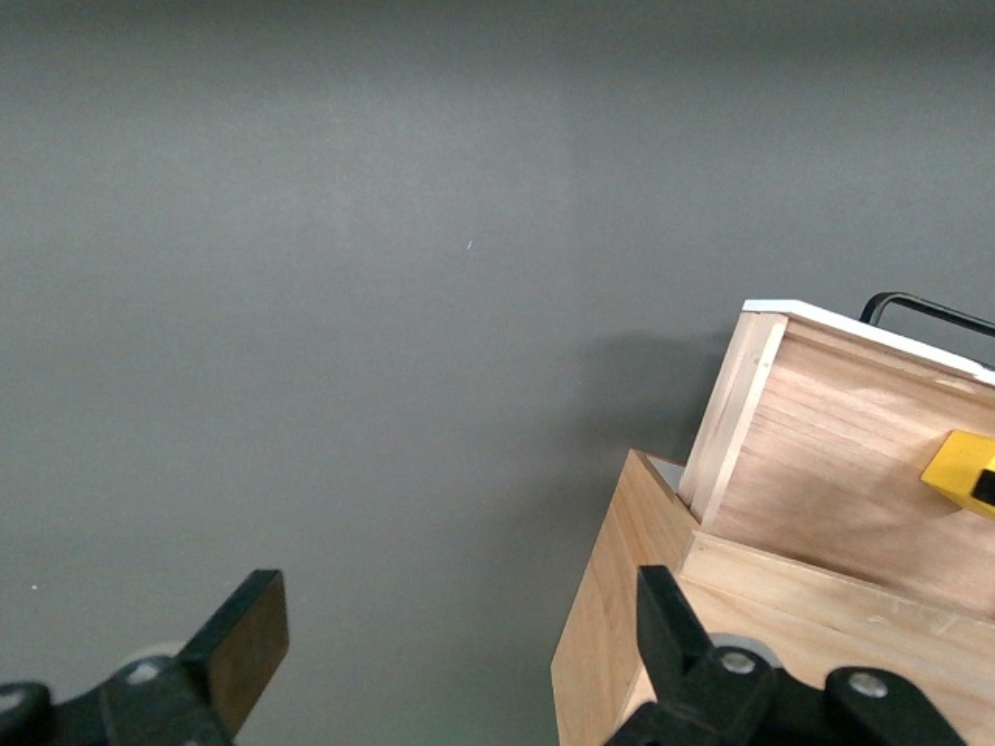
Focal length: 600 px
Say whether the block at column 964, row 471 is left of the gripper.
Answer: no
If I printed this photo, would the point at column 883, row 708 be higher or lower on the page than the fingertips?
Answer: The point at column 883, row 708 is lower in the photo.
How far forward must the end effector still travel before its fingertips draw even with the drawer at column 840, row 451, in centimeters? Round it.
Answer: That'd be 31 centimetres.
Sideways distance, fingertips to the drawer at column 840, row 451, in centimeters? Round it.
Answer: My estimate is 28 centimetres to the right.
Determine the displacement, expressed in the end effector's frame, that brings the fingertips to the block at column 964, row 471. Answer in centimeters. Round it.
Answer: Move 35 centimetres to the right, 3 centimetres down and 28 centimetres forward.
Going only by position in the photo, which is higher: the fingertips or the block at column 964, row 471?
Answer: The block at column 964, row 471 is higher in the photo.
